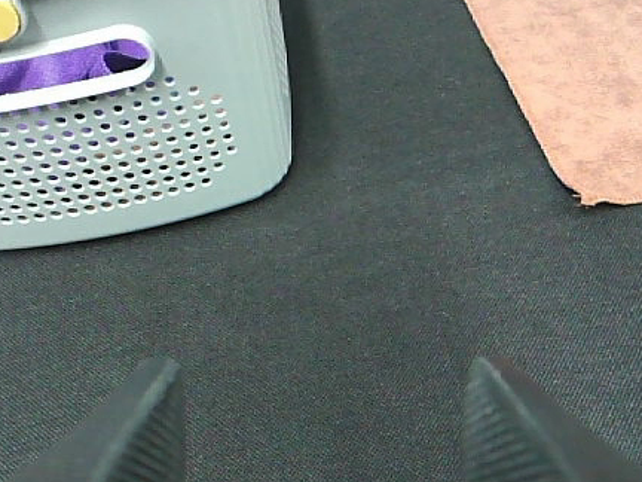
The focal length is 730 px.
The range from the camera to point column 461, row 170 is 478 millimeters.
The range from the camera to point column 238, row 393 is 398 millimeters.
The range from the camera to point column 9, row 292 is 458 millimeters.
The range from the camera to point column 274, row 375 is 403 millimeters.
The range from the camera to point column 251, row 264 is 451 millimeters.
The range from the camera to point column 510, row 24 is 565 millimeters.
